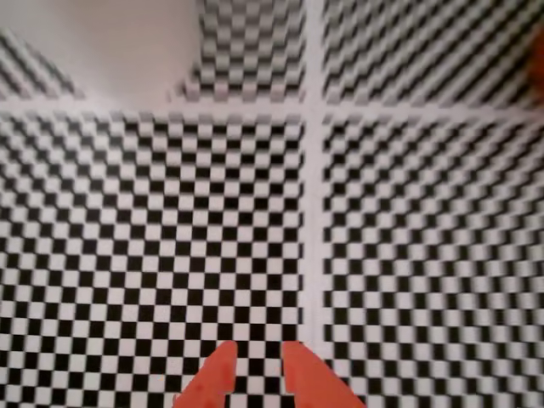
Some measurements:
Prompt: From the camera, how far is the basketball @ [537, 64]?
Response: About 15.3cm

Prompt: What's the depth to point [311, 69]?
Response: About 15.3cm

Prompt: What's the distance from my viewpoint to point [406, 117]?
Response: About 15.3cm

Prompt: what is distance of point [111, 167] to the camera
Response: About 14.5cm

